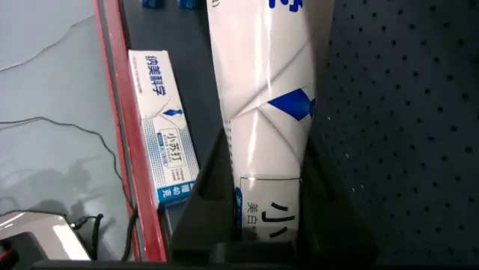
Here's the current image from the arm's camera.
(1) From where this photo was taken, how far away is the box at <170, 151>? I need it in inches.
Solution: The depth is 12.2 in.
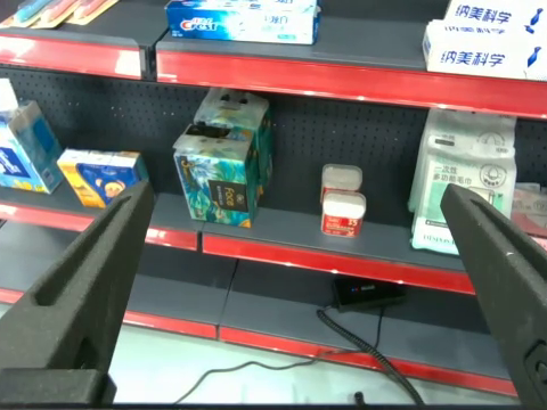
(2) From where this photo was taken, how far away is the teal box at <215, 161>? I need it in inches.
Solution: The depth is 24.9 in.
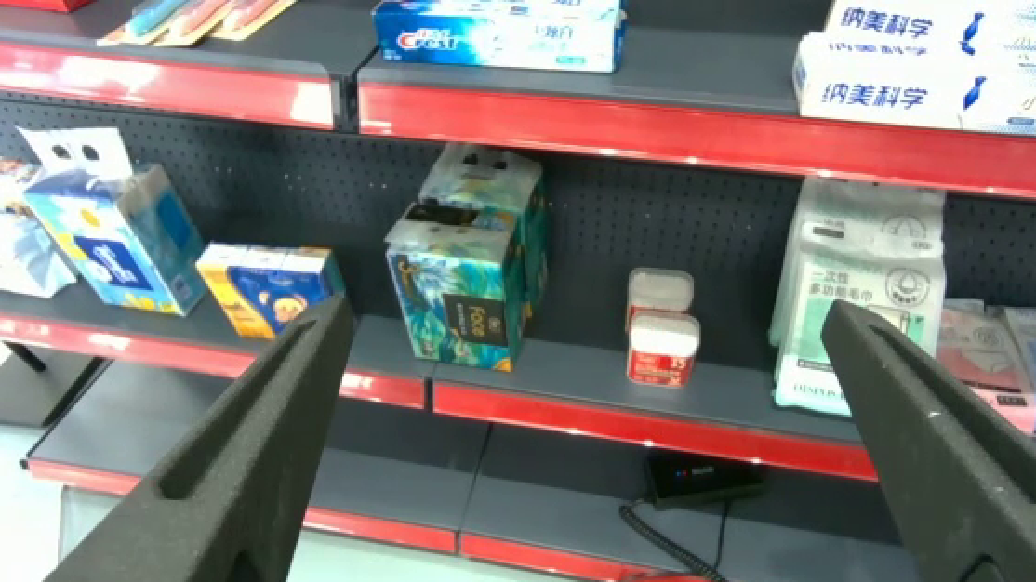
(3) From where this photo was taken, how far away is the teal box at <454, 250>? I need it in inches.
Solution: The depth is 25.0 in.
